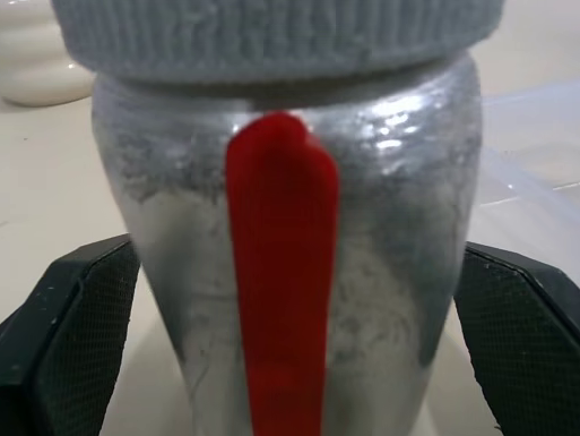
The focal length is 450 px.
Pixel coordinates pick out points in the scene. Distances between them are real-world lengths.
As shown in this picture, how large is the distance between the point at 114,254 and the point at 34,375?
28 millimetres

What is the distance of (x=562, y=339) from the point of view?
6.4 centimetres

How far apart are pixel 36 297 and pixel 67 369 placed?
12 mm

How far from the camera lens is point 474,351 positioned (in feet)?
0.285

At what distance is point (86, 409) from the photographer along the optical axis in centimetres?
6.6

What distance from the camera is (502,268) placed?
0.078m

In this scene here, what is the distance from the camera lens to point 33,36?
0.980 ft

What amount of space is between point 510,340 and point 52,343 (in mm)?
71

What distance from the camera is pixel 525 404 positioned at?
2.82 inches

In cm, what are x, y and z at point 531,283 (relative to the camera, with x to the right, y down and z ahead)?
(3.8, 1.0, 7.2)

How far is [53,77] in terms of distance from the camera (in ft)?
1.052

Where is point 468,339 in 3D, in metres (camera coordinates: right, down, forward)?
(0.035, 0.024, 0.089)

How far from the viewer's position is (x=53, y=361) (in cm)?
5.8

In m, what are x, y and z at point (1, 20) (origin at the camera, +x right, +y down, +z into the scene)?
(-0.194, -0.133, 0.287)

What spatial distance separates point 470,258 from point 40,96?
34.6 cm

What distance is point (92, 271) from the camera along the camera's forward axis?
0.231 ft

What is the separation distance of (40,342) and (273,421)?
0.110ft
